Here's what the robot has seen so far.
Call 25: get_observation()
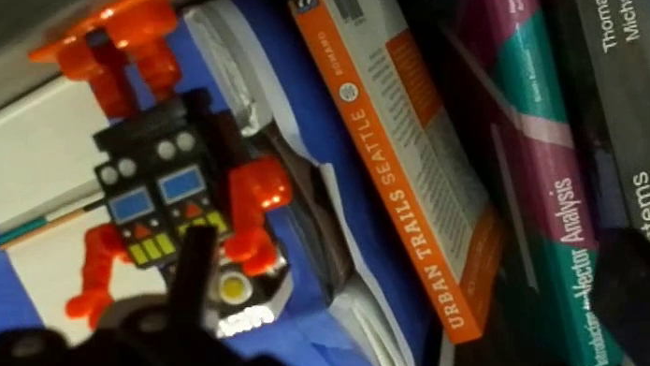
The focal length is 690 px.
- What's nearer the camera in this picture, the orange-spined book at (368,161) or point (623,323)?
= point (623,323)
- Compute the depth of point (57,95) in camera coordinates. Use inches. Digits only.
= 10.4
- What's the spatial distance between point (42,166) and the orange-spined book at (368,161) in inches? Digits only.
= 5.3
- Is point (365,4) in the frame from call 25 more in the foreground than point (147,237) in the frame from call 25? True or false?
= False.
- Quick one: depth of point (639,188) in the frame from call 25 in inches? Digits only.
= 11.6
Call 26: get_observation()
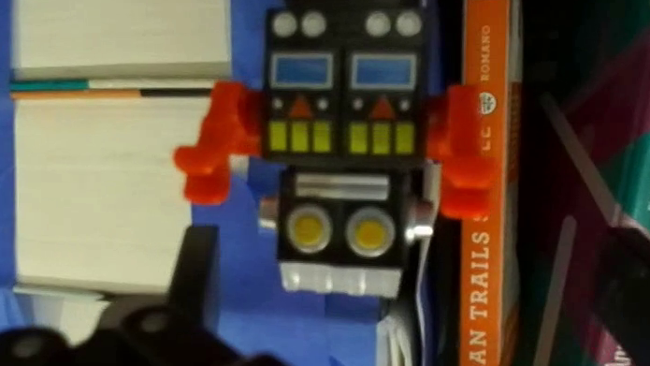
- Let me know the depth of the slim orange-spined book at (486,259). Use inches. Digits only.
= 9.8
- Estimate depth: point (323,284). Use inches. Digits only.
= 5.8
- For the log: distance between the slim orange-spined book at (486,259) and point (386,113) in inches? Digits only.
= 5.1
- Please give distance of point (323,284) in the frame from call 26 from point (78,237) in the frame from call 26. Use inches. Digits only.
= 5.1
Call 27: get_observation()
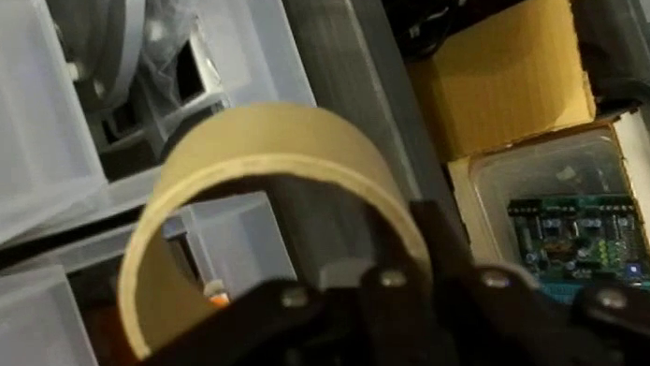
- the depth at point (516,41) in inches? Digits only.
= 21.2
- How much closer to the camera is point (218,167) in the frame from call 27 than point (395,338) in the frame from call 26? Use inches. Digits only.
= 3.2
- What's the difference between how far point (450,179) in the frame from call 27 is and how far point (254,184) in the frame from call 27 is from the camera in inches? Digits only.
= 8.2
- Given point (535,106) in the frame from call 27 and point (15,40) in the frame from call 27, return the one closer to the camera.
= point (15,40) in the frame from call 27
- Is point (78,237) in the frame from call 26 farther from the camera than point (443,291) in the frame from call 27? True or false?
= True.
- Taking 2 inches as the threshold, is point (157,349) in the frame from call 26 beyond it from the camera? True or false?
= True.
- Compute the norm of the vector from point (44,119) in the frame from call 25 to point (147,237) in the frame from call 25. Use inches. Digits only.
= 4.6
